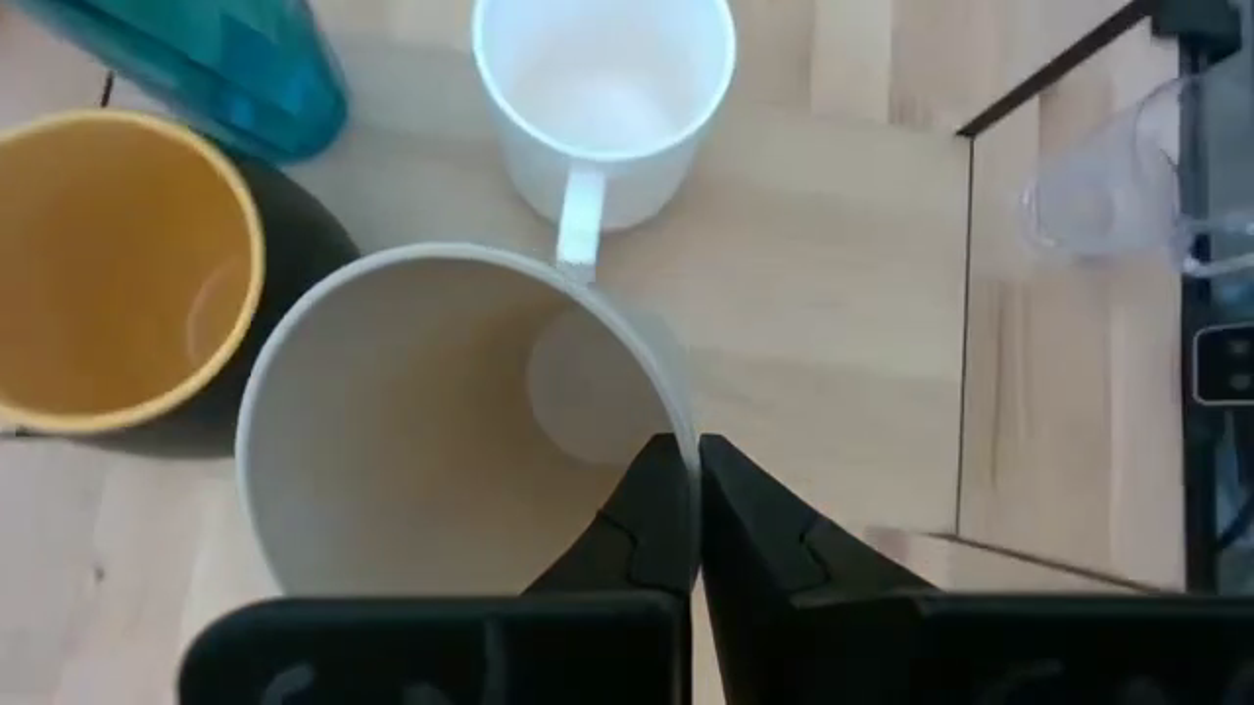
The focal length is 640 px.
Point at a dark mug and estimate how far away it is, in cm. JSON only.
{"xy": [167, 243], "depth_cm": 22.4}
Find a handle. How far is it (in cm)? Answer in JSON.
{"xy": [584, 185], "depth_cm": 21.4}
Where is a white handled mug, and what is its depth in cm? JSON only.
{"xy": [463, 392], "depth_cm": 15.0}
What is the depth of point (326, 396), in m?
0.115
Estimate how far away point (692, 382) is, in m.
0.289
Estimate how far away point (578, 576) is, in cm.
6.1
